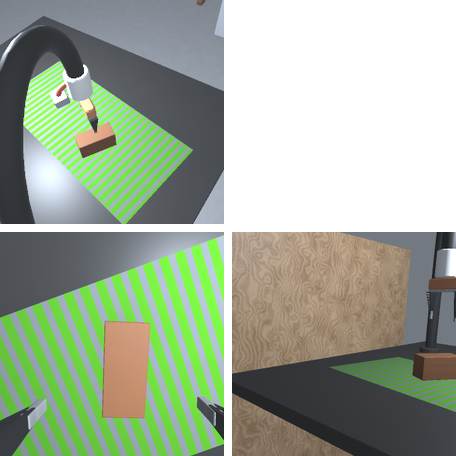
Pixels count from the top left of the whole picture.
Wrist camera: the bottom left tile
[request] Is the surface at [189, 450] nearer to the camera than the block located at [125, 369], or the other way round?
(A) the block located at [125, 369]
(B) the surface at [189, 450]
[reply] A
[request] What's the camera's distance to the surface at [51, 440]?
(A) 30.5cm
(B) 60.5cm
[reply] A
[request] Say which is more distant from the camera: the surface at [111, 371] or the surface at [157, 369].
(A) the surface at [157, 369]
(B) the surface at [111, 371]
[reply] A
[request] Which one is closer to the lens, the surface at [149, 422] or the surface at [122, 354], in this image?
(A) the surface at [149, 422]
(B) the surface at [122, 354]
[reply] B
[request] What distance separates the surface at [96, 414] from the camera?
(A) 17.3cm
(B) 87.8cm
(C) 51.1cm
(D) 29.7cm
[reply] D
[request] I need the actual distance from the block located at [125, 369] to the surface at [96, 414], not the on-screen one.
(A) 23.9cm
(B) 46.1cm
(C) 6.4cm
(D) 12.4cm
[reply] D
